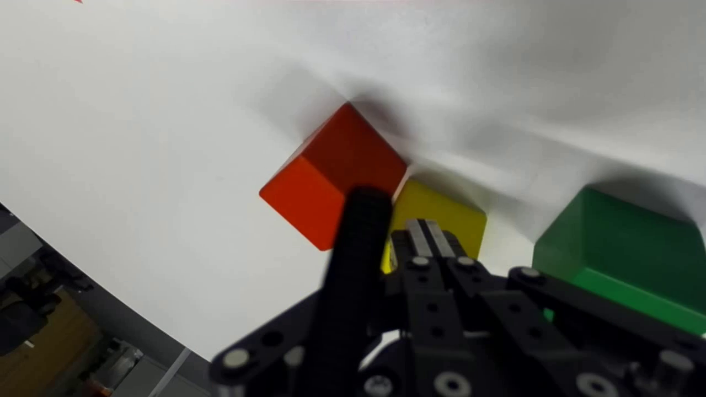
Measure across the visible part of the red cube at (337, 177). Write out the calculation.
Physical span ≈ 6.9 cm
Endpoints: (290, 224), (380, 136)
Apparent span = sqrt((380 - 290)^2 + (224 - 136)^2) = 126 px
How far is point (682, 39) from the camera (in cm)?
12.9
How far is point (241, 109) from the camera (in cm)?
24.2
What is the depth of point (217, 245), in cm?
39.0
